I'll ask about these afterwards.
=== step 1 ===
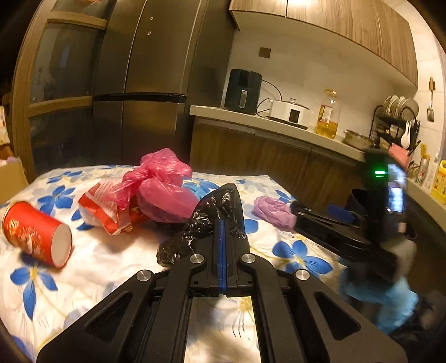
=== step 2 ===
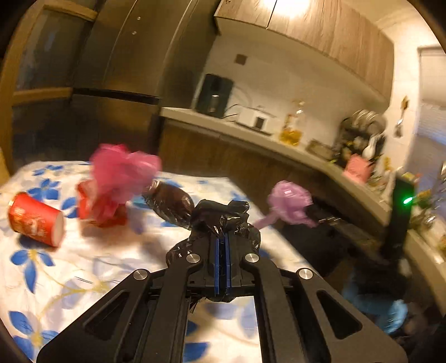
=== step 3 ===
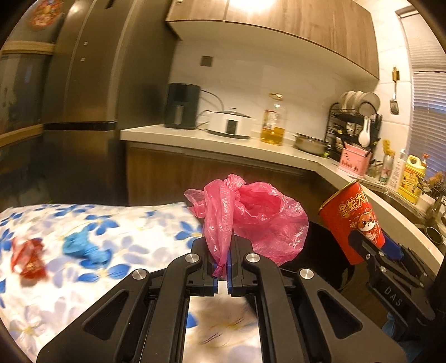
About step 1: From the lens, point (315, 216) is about 14.9 centimetres away.
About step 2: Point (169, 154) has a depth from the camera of 94.2 centimetres.
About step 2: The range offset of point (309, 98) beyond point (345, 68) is 44.4 centimetres.
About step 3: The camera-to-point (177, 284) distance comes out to 6.0 centimetres.
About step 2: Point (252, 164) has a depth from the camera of 92.0 centimetres.
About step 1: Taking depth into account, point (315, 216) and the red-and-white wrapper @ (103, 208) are 22.6 centimetres apart.
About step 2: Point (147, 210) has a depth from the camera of 30.8 centimetres.
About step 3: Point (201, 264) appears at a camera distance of 7.8 centimetres.
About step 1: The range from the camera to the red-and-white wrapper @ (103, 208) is 16.1 centimetres.
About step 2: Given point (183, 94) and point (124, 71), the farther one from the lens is point (183, 94).
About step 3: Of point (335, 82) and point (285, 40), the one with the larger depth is point (335, 82).
